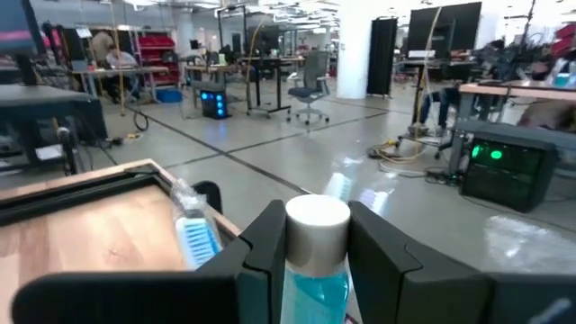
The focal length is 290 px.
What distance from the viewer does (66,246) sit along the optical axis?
0.43m

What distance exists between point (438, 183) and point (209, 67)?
423.8cm

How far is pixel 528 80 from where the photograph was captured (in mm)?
2321

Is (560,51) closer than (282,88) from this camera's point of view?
Yes

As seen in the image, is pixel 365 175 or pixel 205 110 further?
pixel 205 110

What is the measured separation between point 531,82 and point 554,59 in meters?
0.20

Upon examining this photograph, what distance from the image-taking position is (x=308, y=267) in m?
0.09

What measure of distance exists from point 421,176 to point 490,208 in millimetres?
643

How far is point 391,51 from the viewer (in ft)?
18.67

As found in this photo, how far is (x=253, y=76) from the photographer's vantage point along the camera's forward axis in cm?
529.7

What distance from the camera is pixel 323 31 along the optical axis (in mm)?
5646

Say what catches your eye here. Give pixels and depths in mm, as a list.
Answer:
- white cap (317, 219): 93 mm

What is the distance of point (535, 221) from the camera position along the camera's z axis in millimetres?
1978

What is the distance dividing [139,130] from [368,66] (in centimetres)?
440.1

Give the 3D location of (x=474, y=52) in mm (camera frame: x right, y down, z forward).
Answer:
(1720, -1012, 2676)

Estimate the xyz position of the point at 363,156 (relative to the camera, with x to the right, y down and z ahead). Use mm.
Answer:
(826, -70, 3223)

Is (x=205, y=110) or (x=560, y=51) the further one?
(x=205, y=110)

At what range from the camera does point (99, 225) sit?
0.48 meters
